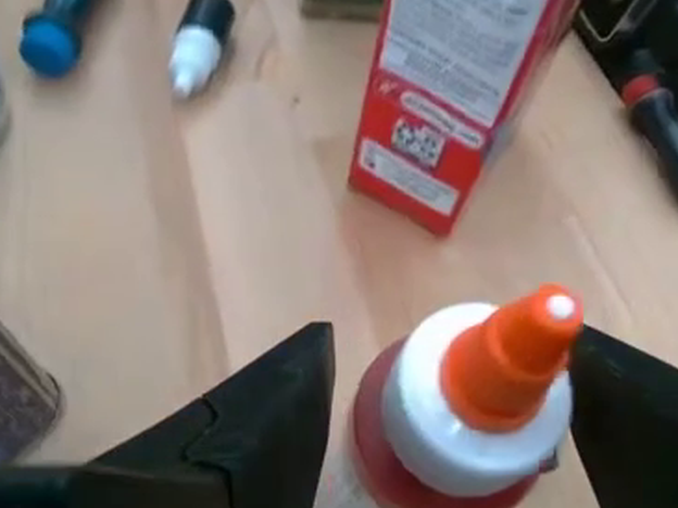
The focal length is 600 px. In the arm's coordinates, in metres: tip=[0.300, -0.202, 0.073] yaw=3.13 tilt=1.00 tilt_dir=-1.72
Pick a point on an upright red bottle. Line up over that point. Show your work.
Upright red bottle: pixel (443, 412)
Where the gripper would land: (451, 354)
Error right in the image: about -0.006 m
Error up in the image: about -0.017 m
Image right, in the arm's axes = (cos(yaw), sin(yaw)) = (cos(3.13), sin(3.13)) = (-1.000, 0.012)
Image up, in the arm's axes = (-sin(yaw), cos(yaw)) = (-0.012, -1.000)
Move = error right * image right + error up * image up = -0.006 * (-1.000, 0.012) + (-0.017) * (-0.012, -1.000) = (0.006, 0.017) m
New position = tip + move = (0.300, -0.202) + (0.006, 0.017) = (0.306, -0.185) m
Distance to move = sqrt(0.006^2 + 0.017^2) = 0.018 m
Lined up before the move (within 0.02 m)? 0.018 < 0.02, so yes
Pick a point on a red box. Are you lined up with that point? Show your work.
Red box: pixel (475, 47)
Where the gripper would land: (451, 354)
Error right in the image: about 0.008 m
Error up in the image: about 0.080 m
Image right, in the arm's axes = (cos(yaw), sin(yaw)) = (cos(3.13), sin(3.13)) = (-1.000, 0.012)
Image up, in the arm's axes = (-sin(yaw), cos(yaw)) = (-0.012, -1.000)
Move = error right * image right + error up * image up = 0.008 * (-1.000, 0.012) + 0.080 * (-0.012, -1.000) = (-0.009, -0.080) m
New position = tip + move = (0.300, -0.202) + (-0.009, -0.080) = (0.291, -0.282) m
Distance to move = sqrt((-0.009)^2 + (-0.080)^2) = 0.081 m
Lined up (within 0.02 m)? 0.081 >= 0.02, so no
